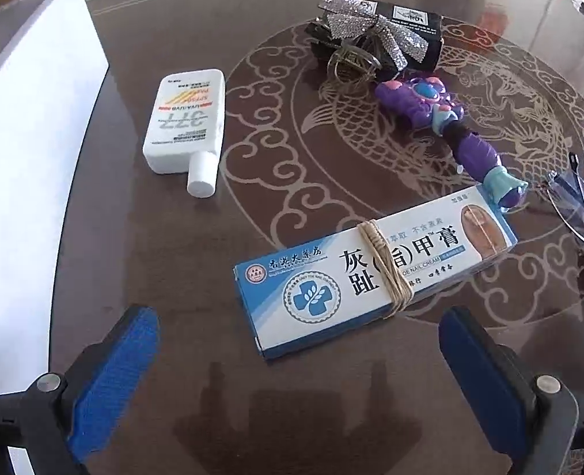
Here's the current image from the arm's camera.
camera range to the point at (x=218, y=438)	142 millimeters
which farther the point at (x=412, y=59) or the point at (x=570, y=260)	The point at (x=412, y=59)
the point at (x=148, y=408) or the point at (x=560, y=98) in front	The point at (x=148, y=408)
the point at (x=148, y=408)–the point at (x=579, y=163) distance	340 millimeters
the point at (x=218, y=438) → the point at (x=416, y=56) length	275 millimeters
the point at (x=579, y=163) camera depth	214 millimeters
depth at the point at (x=416, y=56)	230 millimeters
